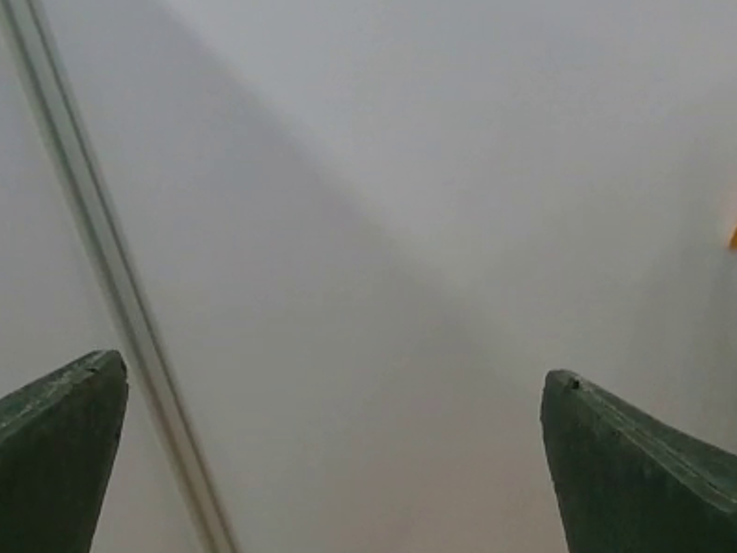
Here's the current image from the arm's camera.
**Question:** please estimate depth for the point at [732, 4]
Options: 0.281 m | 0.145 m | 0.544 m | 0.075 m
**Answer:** 0.544 m

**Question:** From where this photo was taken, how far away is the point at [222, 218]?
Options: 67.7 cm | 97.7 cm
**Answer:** 67.7 cm

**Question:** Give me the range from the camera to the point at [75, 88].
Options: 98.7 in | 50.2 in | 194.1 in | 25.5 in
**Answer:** 25.5 in

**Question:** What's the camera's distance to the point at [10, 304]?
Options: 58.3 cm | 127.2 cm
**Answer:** 58.3 cm

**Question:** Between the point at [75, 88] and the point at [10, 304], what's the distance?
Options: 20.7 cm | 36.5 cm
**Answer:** 20.7 cm

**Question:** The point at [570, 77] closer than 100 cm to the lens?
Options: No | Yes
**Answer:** Yes

